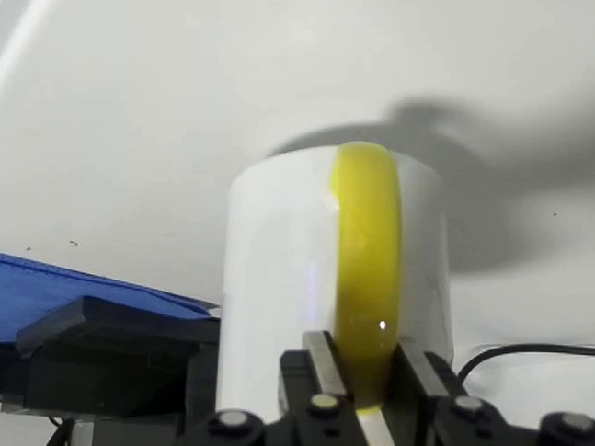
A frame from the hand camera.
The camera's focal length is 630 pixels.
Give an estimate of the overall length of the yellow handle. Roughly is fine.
0.07 m

